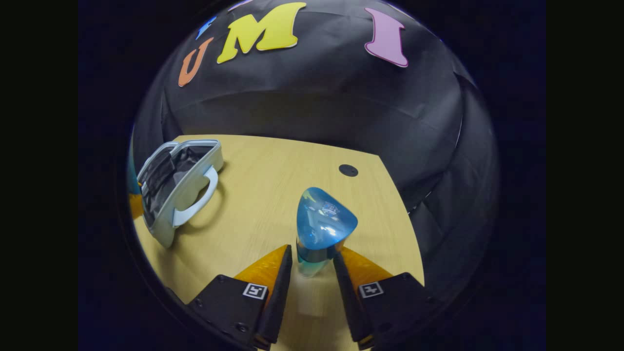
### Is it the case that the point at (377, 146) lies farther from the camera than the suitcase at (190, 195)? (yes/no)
Yes.

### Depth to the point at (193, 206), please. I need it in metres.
About 0.187 m.

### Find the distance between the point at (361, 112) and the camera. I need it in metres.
About 0.432 m.

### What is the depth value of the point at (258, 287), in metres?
About 0.065 m.

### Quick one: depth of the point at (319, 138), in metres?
About 0.516 m.

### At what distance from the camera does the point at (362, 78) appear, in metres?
About 0.353 m.

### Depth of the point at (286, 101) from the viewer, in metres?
About 0.432 m.

